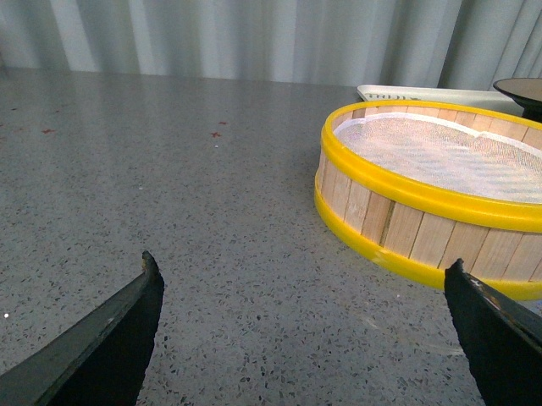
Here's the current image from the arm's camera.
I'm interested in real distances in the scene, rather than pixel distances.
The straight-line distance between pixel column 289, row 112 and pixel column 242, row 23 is 0.272 metres.
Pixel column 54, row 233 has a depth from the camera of 0.249 metres.
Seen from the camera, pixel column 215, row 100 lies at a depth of 0.586 metres.
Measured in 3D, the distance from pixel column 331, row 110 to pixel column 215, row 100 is 0.200 metres.
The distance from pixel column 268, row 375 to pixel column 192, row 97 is 0.531 metres.
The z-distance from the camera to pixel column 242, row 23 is 0.678 metres.
